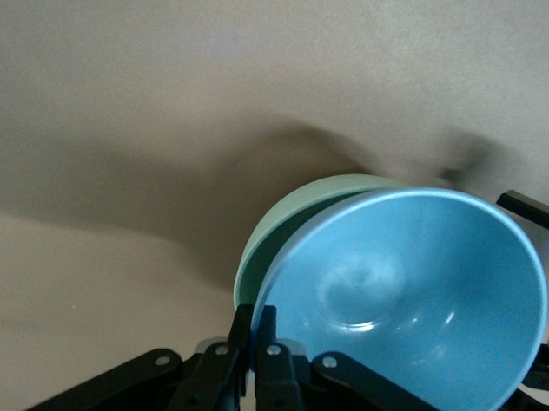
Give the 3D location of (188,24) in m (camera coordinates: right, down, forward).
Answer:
(-0.041, -0.087, 0.161)

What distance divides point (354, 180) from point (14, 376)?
0.318 m

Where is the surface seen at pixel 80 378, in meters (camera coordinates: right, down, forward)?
(-0.167, 0.149, 0.287)

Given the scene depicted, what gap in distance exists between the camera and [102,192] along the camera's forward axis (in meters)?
0.201

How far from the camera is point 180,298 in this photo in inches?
9.85

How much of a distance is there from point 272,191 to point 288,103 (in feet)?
0.179

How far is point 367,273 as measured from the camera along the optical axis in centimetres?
18.4

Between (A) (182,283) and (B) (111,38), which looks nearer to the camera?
(B) (111,38)

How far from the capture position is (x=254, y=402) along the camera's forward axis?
22.5cm

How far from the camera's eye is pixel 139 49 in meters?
0.165

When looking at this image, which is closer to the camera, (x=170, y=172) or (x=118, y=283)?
(x=170, y=172)

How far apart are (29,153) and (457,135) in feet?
0.810

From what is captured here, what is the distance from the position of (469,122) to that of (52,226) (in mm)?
263

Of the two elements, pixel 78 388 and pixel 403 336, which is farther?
pixel 403 336

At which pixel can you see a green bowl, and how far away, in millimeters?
(288,215), 156 millimeters

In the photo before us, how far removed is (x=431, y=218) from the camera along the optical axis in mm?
156

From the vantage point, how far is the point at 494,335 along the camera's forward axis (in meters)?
0.154

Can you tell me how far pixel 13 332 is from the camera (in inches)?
9.93
